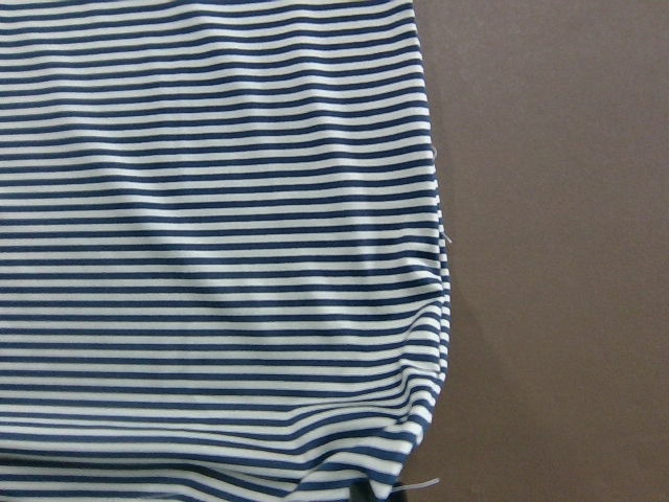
The camera depth at the surface at (559, 410) is 20 centimeters.
The 3D distance between the surface at (71, 114) and the surface at (589, 118) comes to 24 centimeters.
Measured from the camera, the surface at (152, 368) is 21 centimeters away.
Comparing the surface at (385, 471) and the surface at (589, 118), the smaller distance from the camera belongs to the surface at (385, 471).
Of the surface at (477, 394) and the surface at (71, 114), the camera is farther from the surface at (71, 114).
Looking through the camera, the surface at (206, 201) is about 22 centimeters away.
